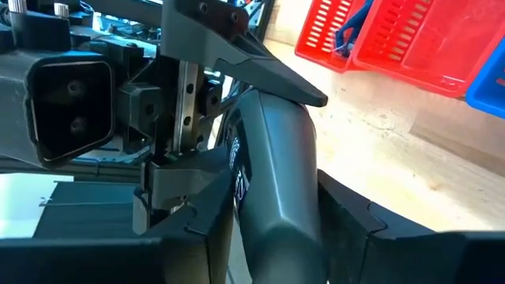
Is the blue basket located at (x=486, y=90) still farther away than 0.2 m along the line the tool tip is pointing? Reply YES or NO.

NO

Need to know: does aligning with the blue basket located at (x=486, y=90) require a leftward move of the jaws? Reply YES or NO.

NO

